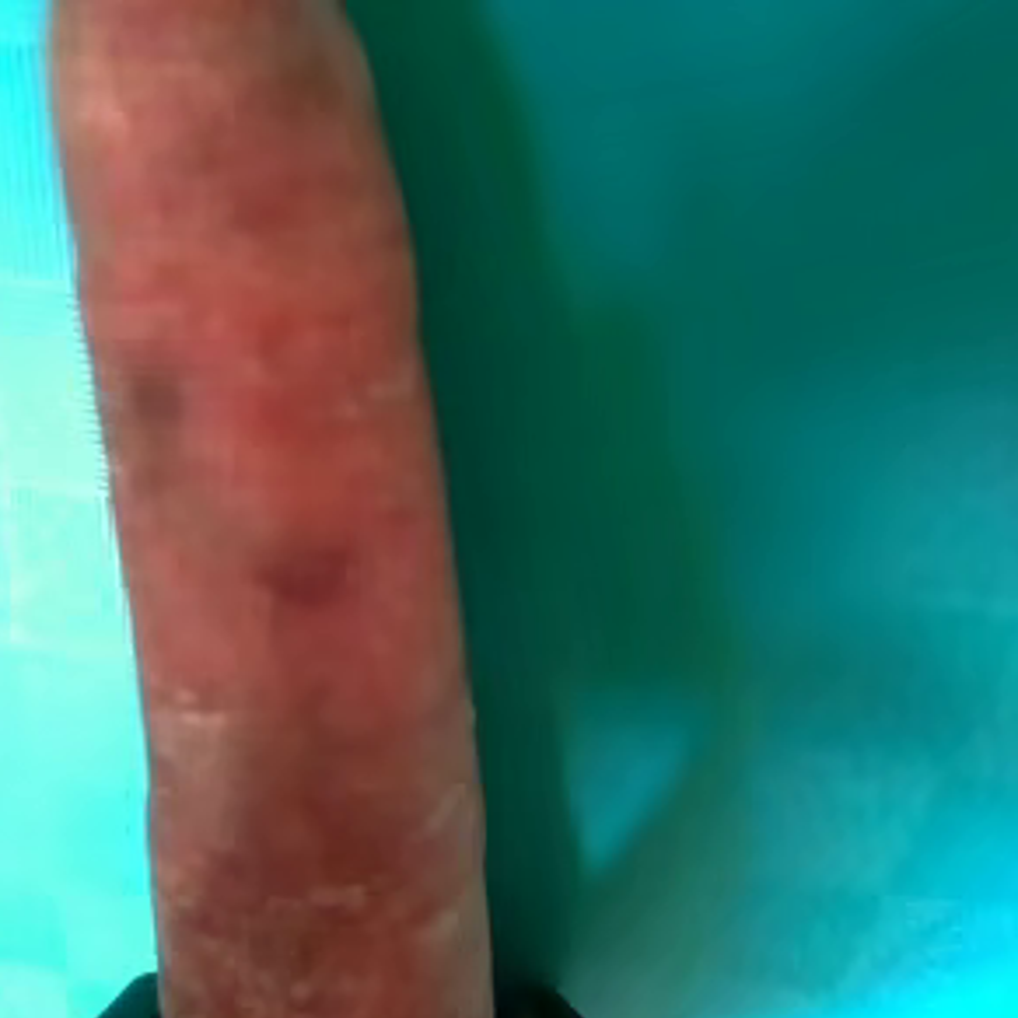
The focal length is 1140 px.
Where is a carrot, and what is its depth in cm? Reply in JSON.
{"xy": [232, 194], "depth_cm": 5.7}
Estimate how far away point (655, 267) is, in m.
0.061
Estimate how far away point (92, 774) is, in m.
0.088
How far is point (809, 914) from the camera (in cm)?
8.6
